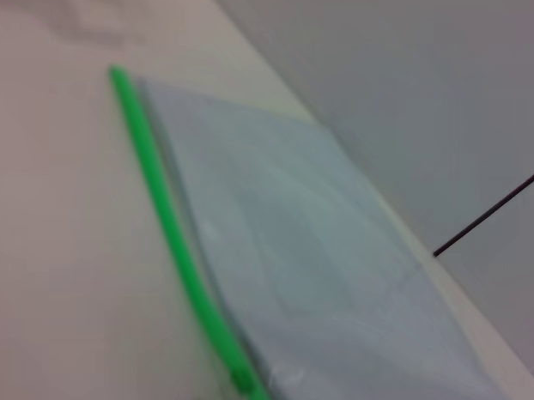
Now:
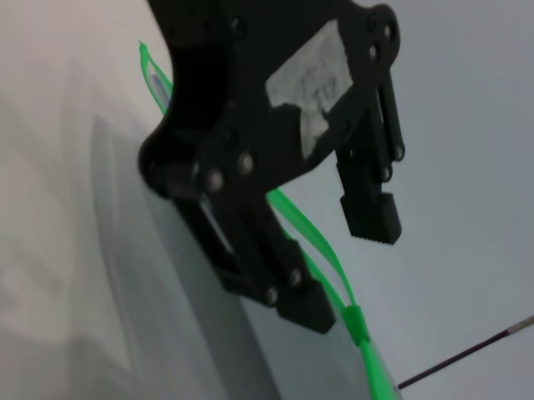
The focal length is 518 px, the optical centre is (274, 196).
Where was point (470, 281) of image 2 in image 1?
[506, 128]
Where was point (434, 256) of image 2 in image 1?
[469, 113]
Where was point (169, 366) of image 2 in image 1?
[240, 232]
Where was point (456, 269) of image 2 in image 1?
[491, 120]
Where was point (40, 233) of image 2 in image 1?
[114, 141]
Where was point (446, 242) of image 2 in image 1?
[478, 97]
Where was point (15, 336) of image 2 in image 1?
[114, 215]
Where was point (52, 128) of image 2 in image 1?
[102, 57]
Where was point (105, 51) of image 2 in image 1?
out of view
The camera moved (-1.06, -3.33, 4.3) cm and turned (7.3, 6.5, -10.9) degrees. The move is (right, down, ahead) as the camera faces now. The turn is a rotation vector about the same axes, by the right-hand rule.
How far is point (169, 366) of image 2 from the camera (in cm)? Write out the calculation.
Same point in image 1: (240, 232)
Lens distortion: small
With the camera's turn undone = (240, 232) rotated by (-7.3, -6.5, 10.9) degrees = (167, 287)
Disparity in y = 287 - 366 = -79 px
Pixels from centre = 287 - 196 = 91 px
Depth = (focal length × move down - pixels from centre × move ahead) / disparity = (518 × (-3.33) - 91 × 4.3) / (-79) = (-1724.94 - 391.3) / (-79) = -2116.24 / (-79) = 26.8 cm
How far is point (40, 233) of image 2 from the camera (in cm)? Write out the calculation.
Same point in image 1: (114, 141)
Lens distortion: small
With the camera's turn undone = (114, 141) rotated by (-7.3, -6.5, 10.9) degrees = (57, 170)
Disparity in y = 170 - 233 = -63 px
Pixels from centre = 170 - 196 = -26 px
Depth = (focal length × move down - pixels from centre × move ahead) / disparity = (518 × (-3.33) - (-26) × 4.3) / (-63) = (-1724.94 - (-111.8)) / (-63) = -1613.14 / (-63) = 25.6 cm
